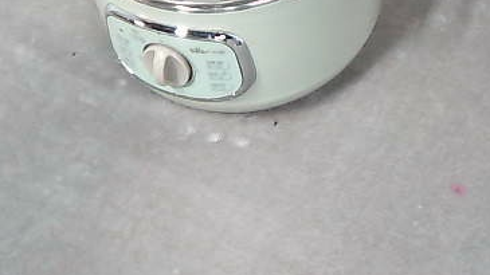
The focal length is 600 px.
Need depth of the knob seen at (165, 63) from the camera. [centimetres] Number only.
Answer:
44.5
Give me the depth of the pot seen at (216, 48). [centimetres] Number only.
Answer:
43.0
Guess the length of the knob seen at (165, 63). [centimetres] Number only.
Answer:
4.0
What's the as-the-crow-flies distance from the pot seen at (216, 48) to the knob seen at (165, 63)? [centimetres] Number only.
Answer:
4.2
